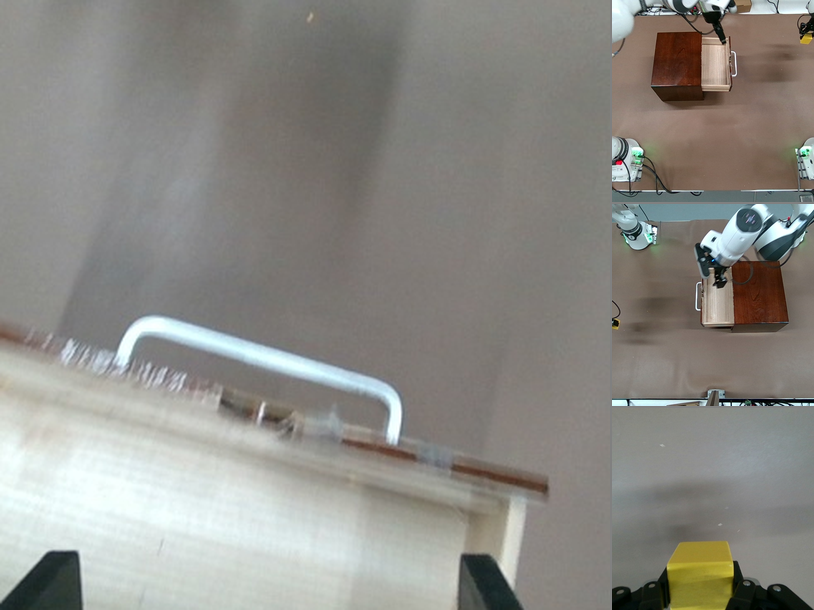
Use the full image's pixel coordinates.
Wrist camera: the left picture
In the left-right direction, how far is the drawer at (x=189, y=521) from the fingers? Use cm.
Left: 5.9 centimetres.
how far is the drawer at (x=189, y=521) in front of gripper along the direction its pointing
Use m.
0.197 metres.
